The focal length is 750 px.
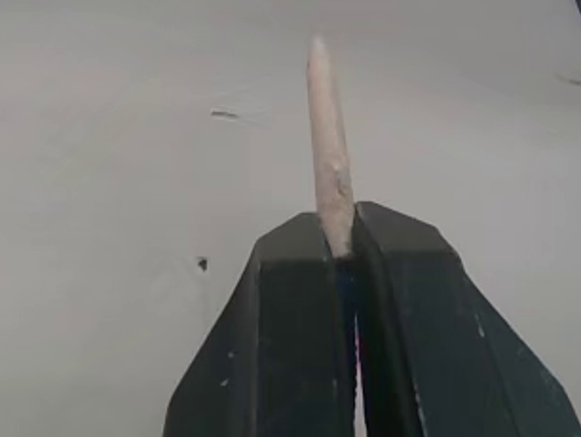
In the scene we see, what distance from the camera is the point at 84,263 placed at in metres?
0.147

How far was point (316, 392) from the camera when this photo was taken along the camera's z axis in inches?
2.51

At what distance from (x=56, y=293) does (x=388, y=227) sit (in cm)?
7.9

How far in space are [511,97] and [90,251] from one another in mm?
116

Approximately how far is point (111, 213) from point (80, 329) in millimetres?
28

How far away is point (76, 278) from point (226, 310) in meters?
0.075

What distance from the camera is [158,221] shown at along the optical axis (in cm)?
15.5

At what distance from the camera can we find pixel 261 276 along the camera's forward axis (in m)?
0.077

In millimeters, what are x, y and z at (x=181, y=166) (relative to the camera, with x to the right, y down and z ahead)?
(-24, -12, 167)

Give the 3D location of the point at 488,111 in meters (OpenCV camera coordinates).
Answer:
(0.051, -0.028, 0.193)

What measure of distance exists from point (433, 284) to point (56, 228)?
0.324 ft

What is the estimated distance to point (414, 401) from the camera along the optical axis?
63 mm

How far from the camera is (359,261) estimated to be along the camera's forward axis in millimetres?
86

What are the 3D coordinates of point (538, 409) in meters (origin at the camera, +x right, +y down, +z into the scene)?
(0.021, 0.016, 0.066)

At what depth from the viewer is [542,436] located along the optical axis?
0.210 ft

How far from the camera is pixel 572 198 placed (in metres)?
0.174

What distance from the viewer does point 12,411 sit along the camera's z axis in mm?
126
